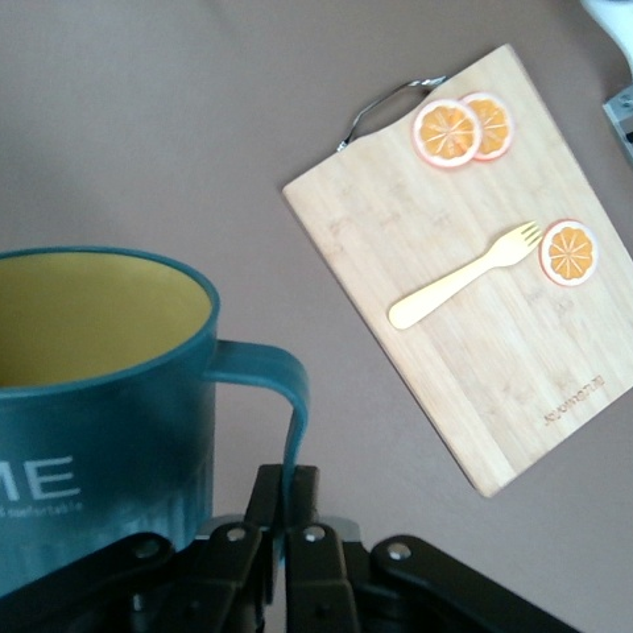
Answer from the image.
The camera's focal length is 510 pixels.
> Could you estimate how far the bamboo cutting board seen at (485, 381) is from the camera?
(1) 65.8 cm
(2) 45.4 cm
2
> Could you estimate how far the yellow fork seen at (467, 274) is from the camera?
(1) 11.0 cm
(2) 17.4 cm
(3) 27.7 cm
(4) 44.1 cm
4
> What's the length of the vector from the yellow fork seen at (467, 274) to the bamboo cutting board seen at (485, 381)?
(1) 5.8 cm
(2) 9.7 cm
2
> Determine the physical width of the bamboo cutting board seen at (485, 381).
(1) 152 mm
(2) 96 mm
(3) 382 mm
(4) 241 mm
4
